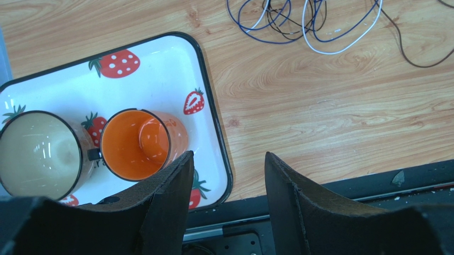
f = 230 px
Viewed in portrait after an anticlockwise quarter-turn, does the orange cup at (136, 143) lie toward the top or bottom? bottom
As a shutter curtain closes across the frame starting from the right, which is hidden last, the orange cup at (136, 143) or the cream cup at (37, 154)? the cream cup
After spinning the image a half circle, would the cream cup at (37, 154) lie left or right of centre? right
